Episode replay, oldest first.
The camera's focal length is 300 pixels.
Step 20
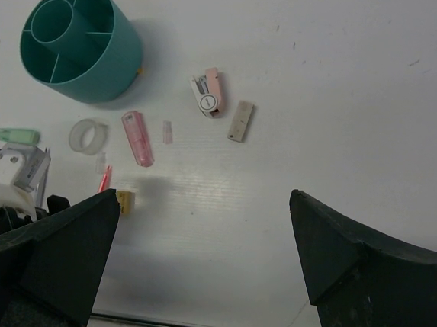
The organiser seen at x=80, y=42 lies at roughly 37.5 cm from the camera.
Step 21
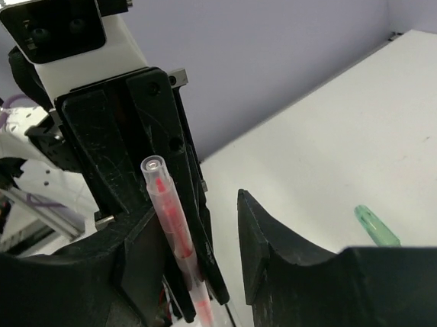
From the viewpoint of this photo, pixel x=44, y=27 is 13.9 cm away.
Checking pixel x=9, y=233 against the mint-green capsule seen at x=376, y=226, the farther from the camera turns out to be pixel x=9, y=233.
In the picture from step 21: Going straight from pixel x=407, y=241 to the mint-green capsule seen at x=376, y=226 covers 4.3 cm.
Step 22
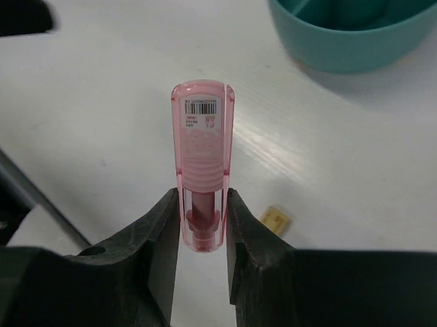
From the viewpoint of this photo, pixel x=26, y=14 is 14.7 cm away.
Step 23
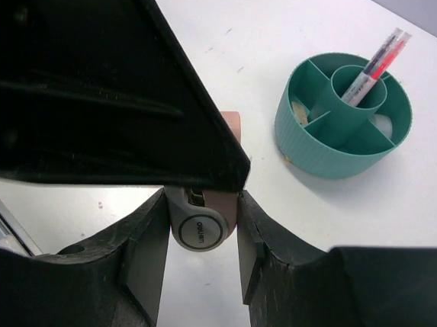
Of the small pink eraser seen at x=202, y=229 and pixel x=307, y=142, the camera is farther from pixel x=307, y=142.
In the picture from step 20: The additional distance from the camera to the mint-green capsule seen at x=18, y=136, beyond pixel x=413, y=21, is 10.5 cm.
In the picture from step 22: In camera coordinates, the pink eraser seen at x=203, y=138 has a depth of 12.8 cm.
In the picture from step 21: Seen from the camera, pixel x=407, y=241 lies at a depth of 42.0 cm.
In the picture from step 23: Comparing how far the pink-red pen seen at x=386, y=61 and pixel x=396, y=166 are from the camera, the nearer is the pink-red pen seen at x=386, y=61.
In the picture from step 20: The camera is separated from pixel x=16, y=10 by 54.5 cm.
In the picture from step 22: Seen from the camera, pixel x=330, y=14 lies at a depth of 25.0 cm.
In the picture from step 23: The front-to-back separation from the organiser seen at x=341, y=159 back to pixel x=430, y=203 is 7.5 cm.
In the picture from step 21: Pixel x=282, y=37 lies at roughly 71.7 cm from the camera.
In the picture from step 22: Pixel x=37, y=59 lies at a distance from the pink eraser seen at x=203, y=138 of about 41.5 cm.
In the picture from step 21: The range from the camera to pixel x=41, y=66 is 15.3 cm.
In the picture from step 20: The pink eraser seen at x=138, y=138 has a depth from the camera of 42.4 cm.
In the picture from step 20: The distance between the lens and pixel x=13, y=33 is 53.6 cm.
